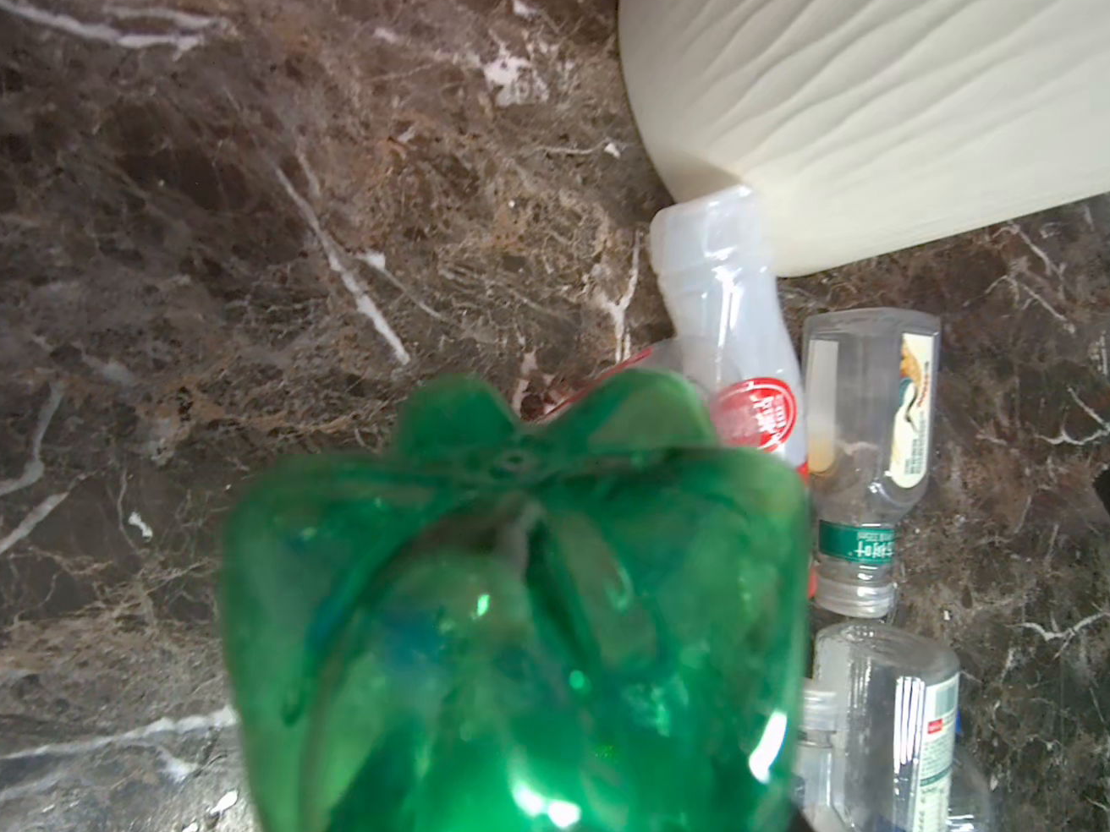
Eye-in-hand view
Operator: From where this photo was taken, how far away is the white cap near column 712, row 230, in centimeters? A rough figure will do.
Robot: 25 cm
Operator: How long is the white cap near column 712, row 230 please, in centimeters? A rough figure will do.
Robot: 5 cm
